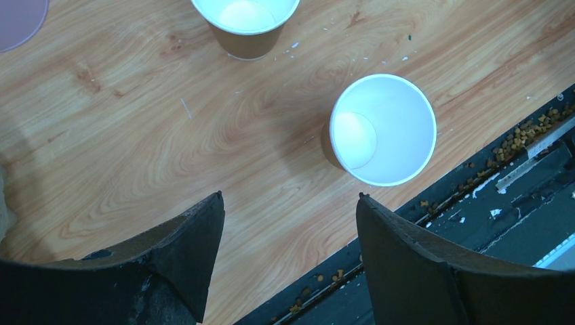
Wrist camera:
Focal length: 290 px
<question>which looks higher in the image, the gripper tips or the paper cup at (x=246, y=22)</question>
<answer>The paper cup at (x=246, y=22) is higher in the image.</answer>
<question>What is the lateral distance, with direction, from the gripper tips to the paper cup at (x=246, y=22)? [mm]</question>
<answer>Around 47 mm left.</answer>
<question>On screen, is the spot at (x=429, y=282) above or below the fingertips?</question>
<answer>The spot at (x=429, y=282) appears below the fingertips in the picture.</answer>
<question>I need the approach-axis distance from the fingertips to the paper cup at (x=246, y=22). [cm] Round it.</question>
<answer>I'd say 23 cm.</answer>
